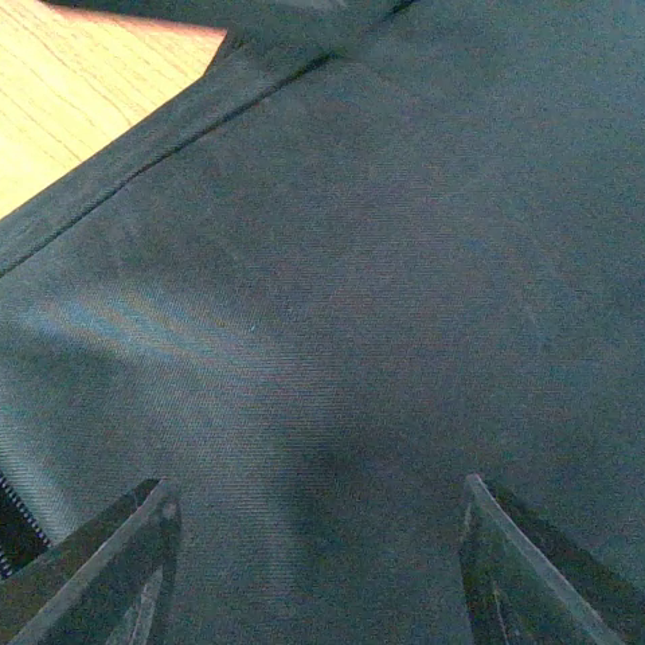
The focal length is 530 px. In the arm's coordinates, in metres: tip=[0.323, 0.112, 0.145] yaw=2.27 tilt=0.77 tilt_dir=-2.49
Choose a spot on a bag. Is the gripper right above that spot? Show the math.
Bag: at (422, 249)
Where the gripper would land: (313, 505)
Gap right in the image ≈ 0.030 m
Gap up in the image ≈ 0.070 m
Image right, in the arm's axes = (cos(yaw), sin(yaw)) = (cos(2.27), sin(2.27)) = (-0.644, 0.765)
Image up, in the arm's axes = (-sin(yaw), cos(yaw)) = (-0.765, -0.644)
Move = gap right × image right + gap up × image up = 0.030 × (-0.644, 0.765) + 0.070 × (-0.765, -0.644) = (-0.073, -0.022) m
New position = tip + move = (0.323, 0.112) + (-0.073, -0.022) = (0.250, 0.090) m
Distance to move = √((-0.073)² + (-0.022)²) = 0.076 m
Lined up (within 0.02 m)? 0.076 ≥ 0.02, so no
